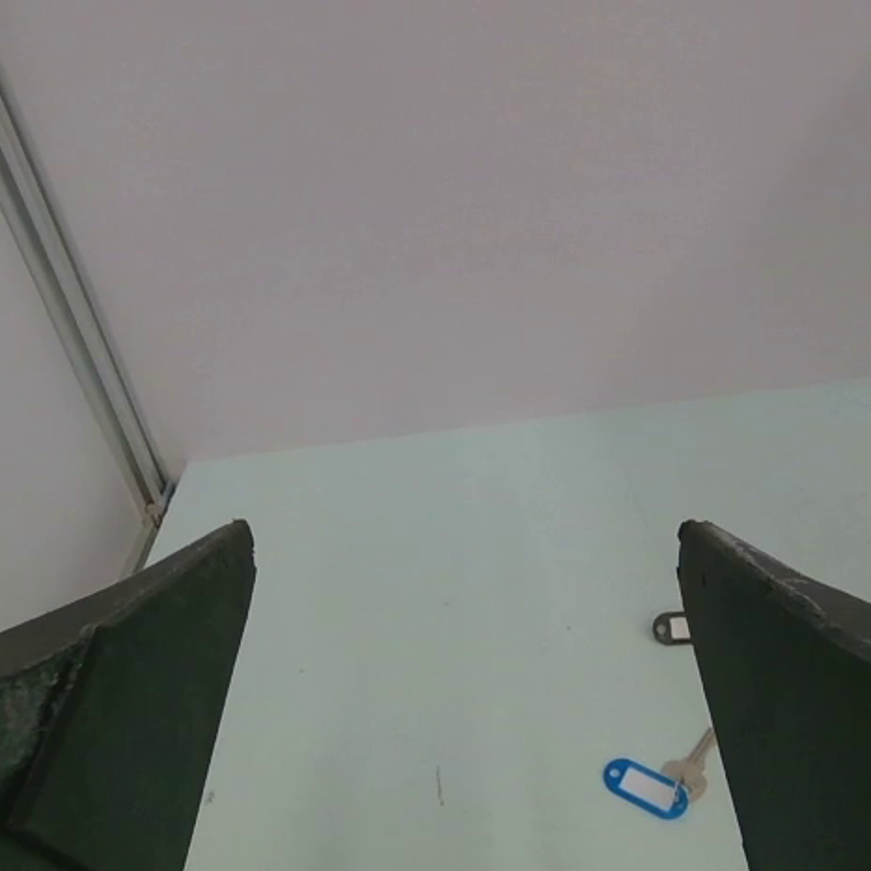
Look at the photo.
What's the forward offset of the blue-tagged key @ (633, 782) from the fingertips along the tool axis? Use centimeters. Around 3.6 cm
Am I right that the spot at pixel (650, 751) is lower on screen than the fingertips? Yes
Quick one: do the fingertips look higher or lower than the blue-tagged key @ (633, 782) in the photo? Higher
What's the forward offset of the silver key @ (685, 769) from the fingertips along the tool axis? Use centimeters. Around 4.3 cm
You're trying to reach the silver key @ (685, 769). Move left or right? Right
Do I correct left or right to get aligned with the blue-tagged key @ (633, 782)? Right
